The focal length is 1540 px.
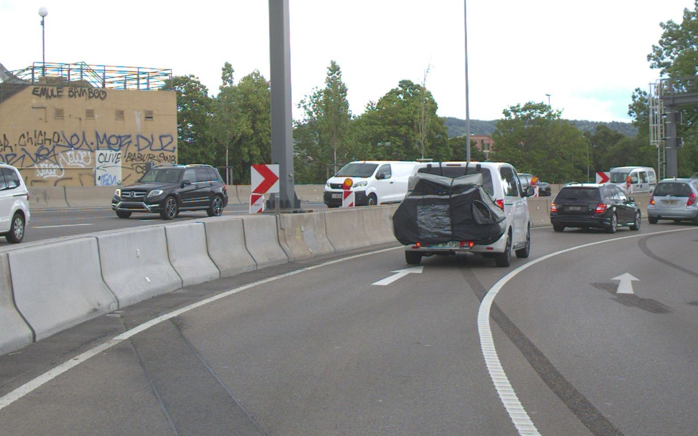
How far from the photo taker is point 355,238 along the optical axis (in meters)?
31.4

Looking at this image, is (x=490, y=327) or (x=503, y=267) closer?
(x=490, y=327)

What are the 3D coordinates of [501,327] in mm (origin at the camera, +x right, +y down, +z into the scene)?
(1630, 1171, 16480)

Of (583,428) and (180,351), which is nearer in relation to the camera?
(583,428)

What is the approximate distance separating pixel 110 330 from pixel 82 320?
1.04 feet

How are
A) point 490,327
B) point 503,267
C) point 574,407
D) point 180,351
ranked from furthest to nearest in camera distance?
1. point 503,267
2. point 490,327
3. point 180,351
4. point 574,407

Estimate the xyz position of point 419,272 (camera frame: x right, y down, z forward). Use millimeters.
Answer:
(1159, 895, 25231)

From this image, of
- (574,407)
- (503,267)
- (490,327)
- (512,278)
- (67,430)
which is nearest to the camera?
(67,430)

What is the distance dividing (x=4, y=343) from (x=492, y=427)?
4843 mm

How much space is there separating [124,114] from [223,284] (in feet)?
126

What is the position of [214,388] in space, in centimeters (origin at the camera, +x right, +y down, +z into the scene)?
(-99, 125, 1134)

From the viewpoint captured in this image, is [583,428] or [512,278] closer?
[583,428]

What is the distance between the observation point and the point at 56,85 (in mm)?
57419

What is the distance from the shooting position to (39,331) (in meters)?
14.0

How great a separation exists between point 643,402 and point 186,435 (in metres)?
3.56

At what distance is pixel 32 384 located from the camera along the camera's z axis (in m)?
11.6

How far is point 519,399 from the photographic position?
11019mm

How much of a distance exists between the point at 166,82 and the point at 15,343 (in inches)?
1971

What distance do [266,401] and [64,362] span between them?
2794 millimetres

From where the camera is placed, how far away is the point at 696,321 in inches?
698

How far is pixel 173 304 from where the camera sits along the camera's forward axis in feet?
61.3

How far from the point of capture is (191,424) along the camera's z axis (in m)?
9.72

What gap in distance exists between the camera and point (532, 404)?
10.8m
